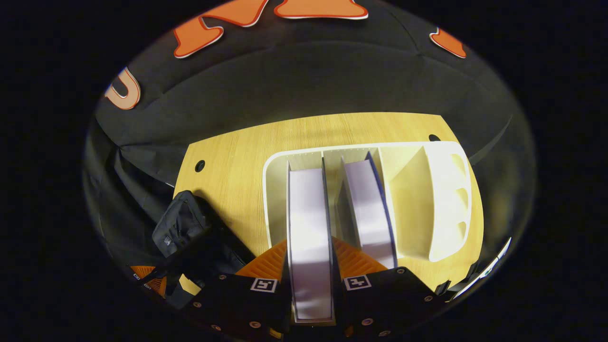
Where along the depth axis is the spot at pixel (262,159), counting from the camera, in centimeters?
43.5 centimeters.
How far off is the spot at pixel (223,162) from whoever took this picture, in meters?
0.459 meters.
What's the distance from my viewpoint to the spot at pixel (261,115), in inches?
16.8 inches.
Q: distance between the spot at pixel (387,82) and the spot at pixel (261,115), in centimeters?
38.4 centimeters.
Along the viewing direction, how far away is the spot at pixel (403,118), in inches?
16.7 inches.
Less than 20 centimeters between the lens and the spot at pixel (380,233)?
Yes.
